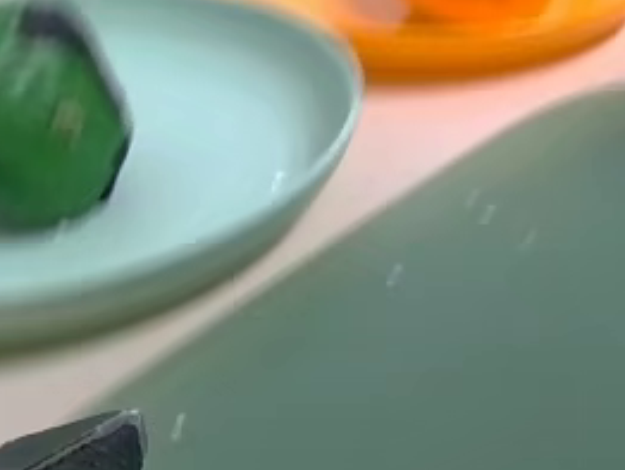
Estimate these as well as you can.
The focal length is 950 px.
> Which of the surface at column 483, row 261 or the surface at column 192, row 8 is the shorter distance from the camera?
The surface at column 483, row 261.
> Note to self: check how much farther the surface at column 583, row 96 is from the camera than the surface at column 268, row 239. (in cm)
7.1 centimetres.
> camera to the surface at column 461, row 268 distance pls
(in cm)
24.7 centimetres.
> Compute the depth of the surface at column 435, row 194 in camera coordinates. (in cm)
27.8 centimetres.
